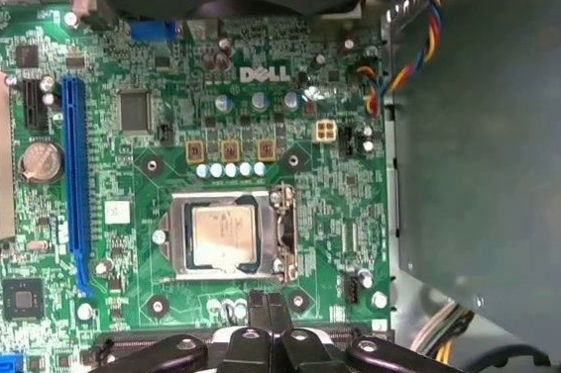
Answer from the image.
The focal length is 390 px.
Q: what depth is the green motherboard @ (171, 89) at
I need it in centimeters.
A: 20.9 cm
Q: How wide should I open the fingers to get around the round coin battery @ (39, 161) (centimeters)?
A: 2.3 cm
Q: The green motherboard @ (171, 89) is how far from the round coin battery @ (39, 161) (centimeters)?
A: 7.9 cm
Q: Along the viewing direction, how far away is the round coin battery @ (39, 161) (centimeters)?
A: 20.3 cm
